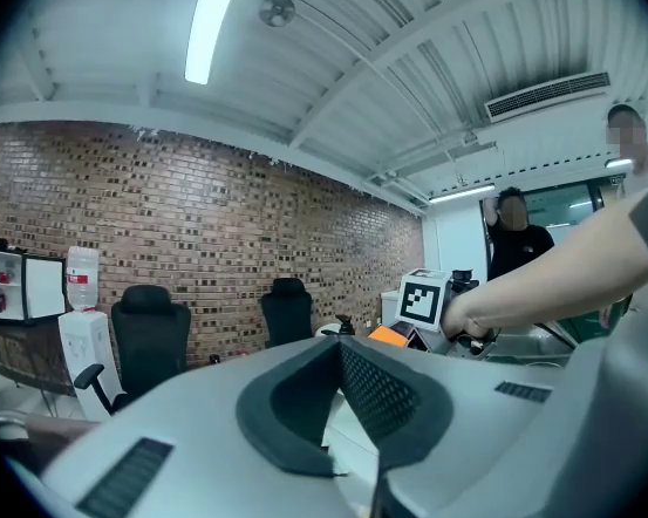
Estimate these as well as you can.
Q1. Hey, which is nearer the camera, the point at (197, 292) or the point at (390, 261)? Answer in a sentence.
A1. Of the point at (197, 292) and the point at (390, 261), the lower depth value goes to the point at (197, 292).

Q2. Give the depth of the point at (261, 145) relative to the camera. A rough figure will do. Answer in a sentence.
A2. The point at (261, 145) appears at a camera distance of 2.5 meters.

Q3. If you measured from the camera, would the point at (314, 328) or the point at (355, 216) be closer? Answer in a sentence.
A3. Checking the point at (314, 328) against the point at (355, 216), the one with less depth is the point at (314, 328).

Q4. Looking at this photo, what's the depth of the point at (478, 150)? A rough figure will do. Answer in a sentence.
A4. The estimated depth of the point at (478, 150) from the camera is 2.2 meters.

Q5. Estimate how far from the lens the point at (273, 315) is. A rough figure will do. Answer in a sentence.
A5. The depth at the point at (273, 315) is 2.1 meters.

Q6. Based on this photo, what's the distance between the point at (390, 261) and the point at (273, 315)? A rough figure will do. Answer in a sentence.
A6. The estimated distance from the point at (273, 315) to the point at (390, 261) is 3.2 meters.

